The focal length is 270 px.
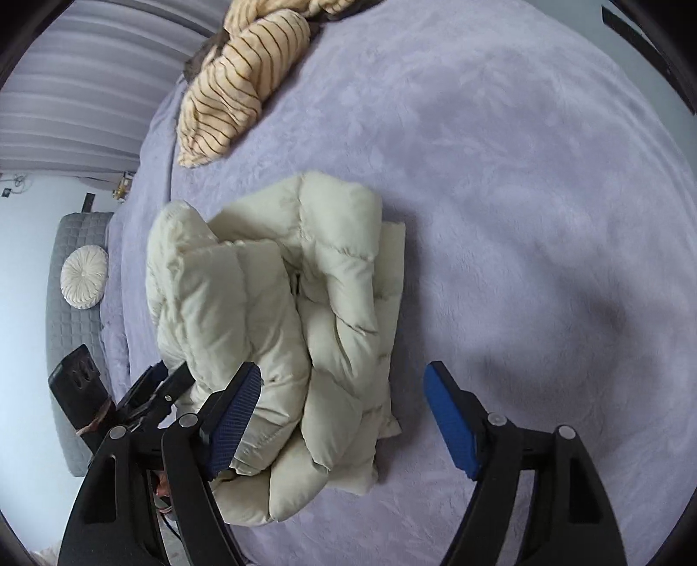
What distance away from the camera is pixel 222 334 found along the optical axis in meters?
0.155

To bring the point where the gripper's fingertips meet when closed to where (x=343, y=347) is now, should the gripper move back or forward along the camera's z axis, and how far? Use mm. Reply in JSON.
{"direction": "forward", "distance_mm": 34}

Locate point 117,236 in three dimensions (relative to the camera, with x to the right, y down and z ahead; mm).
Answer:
(-1222, -334, 1052)

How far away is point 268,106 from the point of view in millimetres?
329

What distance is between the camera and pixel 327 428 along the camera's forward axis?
153 millimetres

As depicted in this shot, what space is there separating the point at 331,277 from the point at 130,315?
2.910ft

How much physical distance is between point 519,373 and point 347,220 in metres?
0.145

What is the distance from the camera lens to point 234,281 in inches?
6.18

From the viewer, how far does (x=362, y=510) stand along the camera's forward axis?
0.657ft

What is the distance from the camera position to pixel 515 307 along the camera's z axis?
0.142 m

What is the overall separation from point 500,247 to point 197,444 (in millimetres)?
185

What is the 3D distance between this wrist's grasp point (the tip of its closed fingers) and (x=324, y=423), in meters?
0.049

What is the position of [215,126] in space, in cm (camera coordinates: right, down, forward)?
(-19.9, -26.9, 32.5)

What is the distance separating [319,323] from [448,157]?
0.151m

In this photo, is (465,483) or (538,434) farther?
(465,483)

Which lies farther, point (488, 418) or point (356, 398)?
point (356, 398)

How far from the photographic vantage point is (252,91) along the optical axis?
28.1cm

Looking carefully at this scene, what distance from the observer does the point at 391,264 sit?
0.175 m

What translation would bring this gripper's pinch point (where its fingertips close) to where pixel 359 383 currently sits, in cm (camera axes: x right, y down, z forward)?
(1.0, 1.7, 3.2)

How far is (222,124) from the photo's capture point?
12.71 inches

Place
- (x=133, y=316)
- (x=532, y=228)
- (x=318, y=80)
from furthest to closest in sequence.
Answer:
(x=133, y=316) → (x=318, y=80) → (x=532, y=228)

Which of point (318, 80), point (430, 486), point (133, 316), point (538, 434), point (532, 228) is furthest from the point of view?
point (133, 316)

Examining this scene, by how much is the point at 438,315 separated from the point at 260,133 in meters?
0.352

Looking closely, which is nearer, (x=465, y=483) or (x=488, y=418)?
(x=488, y=418)

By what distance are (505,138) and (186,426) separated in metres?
0.228

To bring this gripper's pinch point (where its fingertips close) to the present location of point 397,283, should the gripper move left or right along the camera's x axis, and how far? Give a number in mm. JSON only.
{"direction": "right", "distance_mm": 36}

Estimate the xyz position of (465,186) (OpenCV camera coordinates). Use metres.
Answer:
(0.086, -0.077, 0.160)
